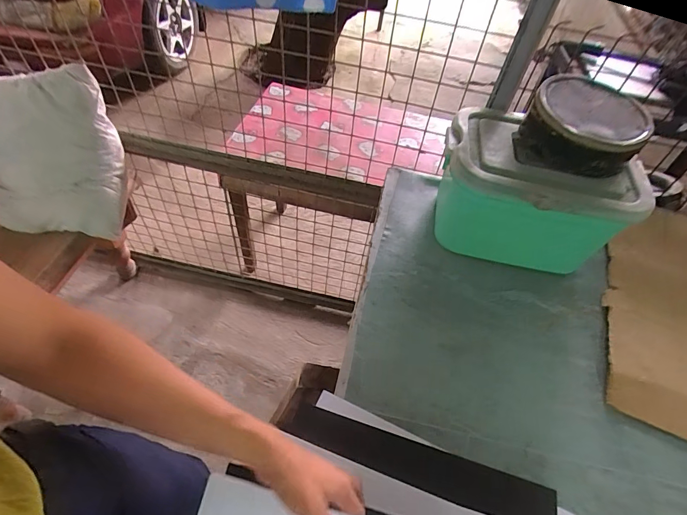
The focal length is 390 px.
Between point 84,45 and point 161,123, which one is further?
point 161,123

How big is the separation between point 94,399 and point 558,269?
32.42 inches

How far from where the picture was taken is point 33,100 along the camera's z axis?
103.9 centimetres

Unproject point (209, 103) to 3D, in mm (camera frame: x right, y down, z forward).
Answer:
(-355, -408, 1028)

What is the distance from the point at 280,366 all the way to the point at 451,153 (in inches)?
42.45

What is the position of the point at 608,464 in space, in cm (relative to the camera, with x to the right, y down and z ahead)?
(41.2, 32.2, 60.3)

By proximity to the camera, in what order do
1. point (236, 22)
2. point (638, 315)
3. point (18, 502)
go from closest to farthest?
point (18, 502), point (638, 315), point (236, 22)

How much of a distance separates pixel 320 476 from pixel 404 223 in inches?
24.74

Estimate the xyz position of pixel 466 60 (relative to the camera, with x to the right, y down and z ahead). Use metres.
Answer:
(0.270, -0.434, 0.856)

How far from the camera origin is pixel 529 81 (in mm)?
845

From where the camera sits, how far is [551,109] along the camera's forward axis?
2.251ft

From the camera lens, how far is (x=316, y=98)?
1.620m

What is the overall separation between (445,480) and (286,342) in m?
1.083

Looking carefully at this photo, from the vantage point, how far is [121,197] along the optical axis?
3.690 feet

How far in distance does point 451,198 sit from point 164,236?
1293mm

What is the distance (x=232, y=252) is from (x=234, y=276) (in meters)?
0.187

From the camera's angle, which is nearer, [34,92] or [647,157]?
[647,157]

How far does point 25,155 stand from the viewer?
106.0 cm

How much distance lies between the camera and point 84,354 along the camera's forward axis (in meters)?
0.323

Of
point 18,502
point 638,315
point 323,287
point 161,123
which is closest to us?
point 18,502

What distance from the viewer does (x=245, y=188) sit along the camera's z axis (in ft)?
4.179

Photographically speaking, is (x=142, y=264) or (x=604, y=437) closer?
(x=604, y=437)

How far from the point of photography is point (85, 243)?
3.883 feet
